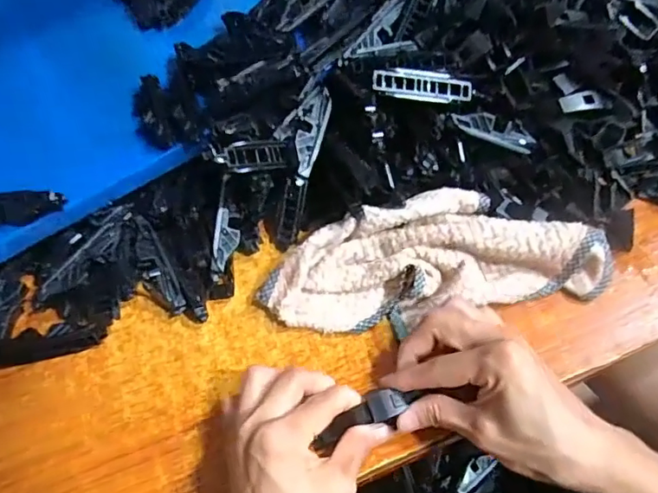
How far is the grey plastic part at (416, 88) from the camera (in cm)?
38.4
